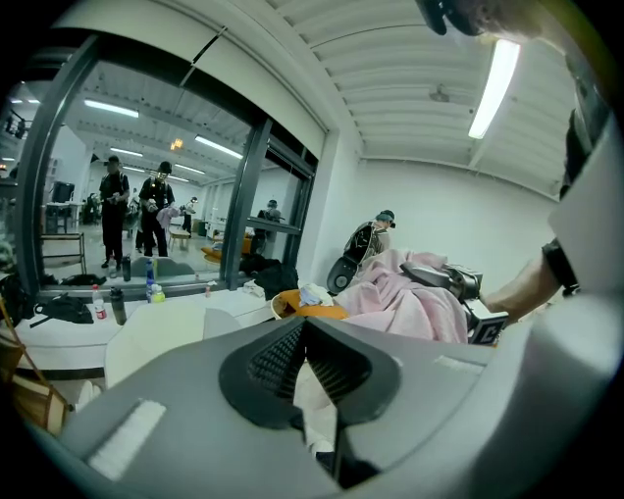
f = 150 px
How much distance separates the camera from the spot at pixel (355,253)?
Roughly 1.76 m.
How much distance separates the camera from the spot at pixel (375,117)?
Roughly 1.51 m.
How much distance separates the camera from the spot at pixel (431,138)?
Roughly 1.49 m.
